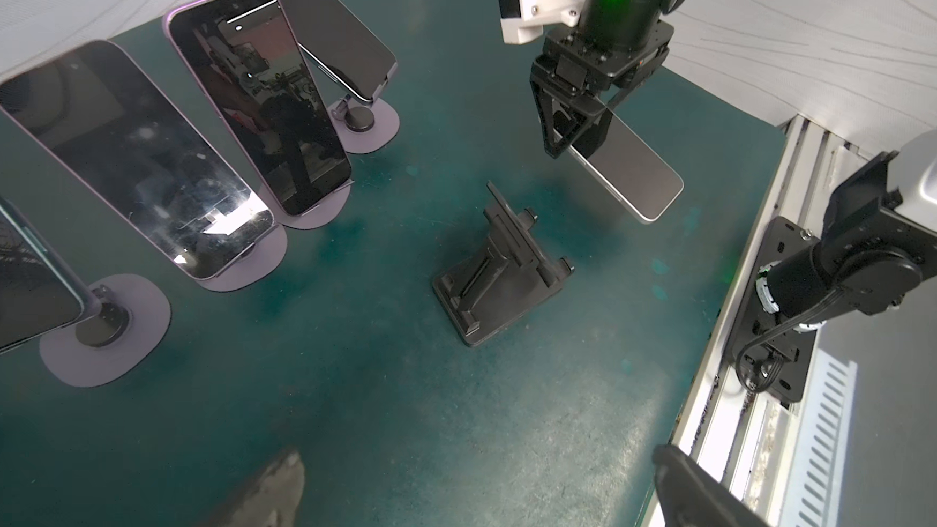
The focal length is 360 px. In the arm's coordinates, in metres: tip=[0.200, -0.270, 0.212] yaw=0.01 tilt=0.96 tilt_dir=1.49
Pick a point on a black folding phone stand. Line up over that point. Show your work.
Black folding phone stand: pixel (470, 291)
Going straight down, the gripper lands at: (439, 473)
Offset right in the picture ≈ 0.019 m
Offset up in the picture ≈ 0.122 m
Picture right, in the arm's axes = (cos(yaw), sin(yaw)) = (cos(0.01), sin(0.01)) = (1.000, 0.010)
Picture up, in the arm's axes = (-sin(yaw), cos(yaw)) = (-0.010, 1.000)
Move = offset right · picture right + offset up · picture up = 0.019 · (1.000, 0.010) + 0.122 · (-0.010, 1.000) = (0.018, 0.122) m
New position = tip + move = (0.200, -0.270) + (0.018, 0.122) = (0.218, -0.148) m
Distance to move = √(0.018² + 0.122²) = 0.123 m
Lined up before moving (within 0.02 m)? 0.123 ≥ 0.02, so no
